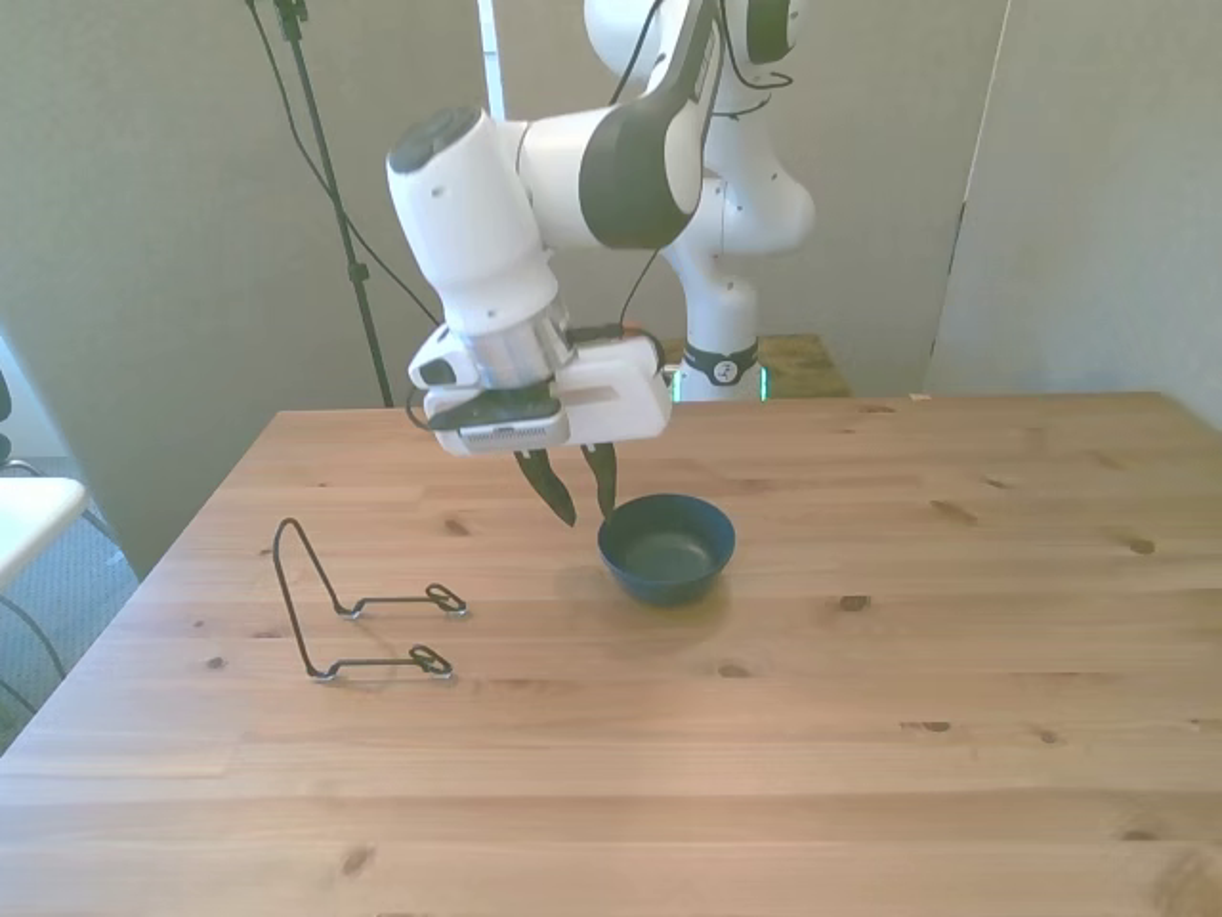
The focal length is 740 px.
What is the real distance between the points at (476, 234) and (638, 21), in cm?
26.5
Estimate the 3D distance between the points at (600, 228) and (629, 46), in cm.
22.2
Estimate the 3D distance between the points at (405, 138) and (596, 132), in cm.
12.5
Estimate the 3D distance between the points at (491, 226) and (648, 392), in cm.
16.6
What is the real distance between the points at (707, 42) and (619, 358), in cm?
25.6
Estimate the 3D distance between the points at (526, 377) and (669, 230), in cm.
14.6
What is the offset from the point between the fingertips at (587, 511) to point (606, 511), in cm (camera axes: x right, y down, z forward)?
1.8, -0.2, -2.2
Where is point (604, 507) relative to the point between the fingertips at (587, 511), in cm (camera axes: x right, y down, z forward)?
1.6, -0.5, -2.5
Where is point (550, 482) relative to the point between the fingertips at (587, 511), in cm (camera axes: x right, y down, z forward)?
-3.1, -2.7, -3.0
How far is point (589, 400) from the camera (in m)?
0.578
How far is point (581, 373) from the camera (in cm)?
56.0
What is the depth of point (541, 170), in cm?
51.9
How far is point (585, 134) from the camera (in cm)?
50.3
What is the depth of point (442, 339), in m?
0.585
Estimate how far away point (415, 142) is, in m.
0.476
